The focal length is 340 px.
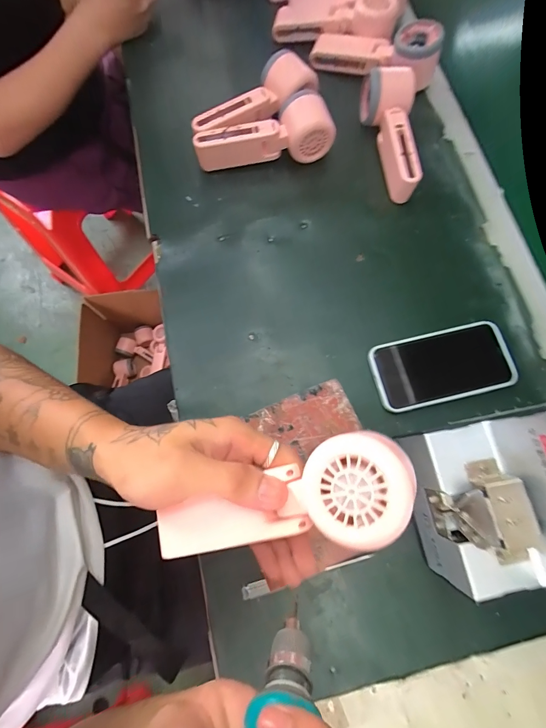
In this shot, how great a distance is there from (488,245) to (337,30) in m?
0.370

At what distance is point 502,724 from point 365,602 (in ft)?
0.467

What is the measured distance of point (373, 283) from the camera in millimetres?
406

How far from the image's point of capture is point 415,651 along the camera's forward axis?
0.304 metres

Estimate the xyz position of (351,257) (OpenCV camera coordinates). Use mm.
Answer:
(96, -130, 413)

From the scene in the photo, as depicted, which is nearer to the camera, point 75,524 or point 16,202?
point 75,524

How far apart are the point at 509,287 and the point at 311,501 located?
0.364 meters

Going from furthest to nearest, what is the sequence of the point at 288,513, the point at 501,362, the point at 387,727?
1. the point at 501,362
2. the point at 387,727
3. the point at 288,513

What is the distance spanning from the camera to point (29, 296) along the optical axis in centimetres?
118.4

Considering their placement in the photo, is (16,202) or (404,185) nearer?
(404,185)

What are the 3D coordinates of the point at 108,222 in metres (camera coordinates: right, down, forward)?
(-0.611, -0.524, 1.251)

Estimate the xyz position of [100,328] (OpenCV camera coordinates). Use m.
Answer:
(-0.498, -0.102, 0.970)

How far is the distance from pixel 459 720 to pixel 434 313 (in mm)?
374

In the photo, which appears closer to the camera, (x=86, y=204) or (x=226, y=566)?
(x=226, y=566)

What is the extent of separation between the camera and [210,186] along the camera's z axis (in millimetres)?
436

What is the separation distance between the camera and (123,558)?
0.404 meters

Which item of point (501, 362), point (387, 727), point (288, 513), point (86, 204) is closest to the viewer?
point (288, 513)

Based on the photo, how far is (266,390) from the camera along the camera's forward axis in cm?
38.5

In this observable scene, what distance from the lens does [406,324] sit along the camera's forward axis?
0.378 m

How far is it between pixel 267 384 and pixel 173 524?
0.191 m

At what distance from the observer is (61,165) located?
63.6 centimetres

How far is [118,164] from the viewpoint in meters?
0.649

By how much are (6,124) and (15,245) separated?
36.06 inches
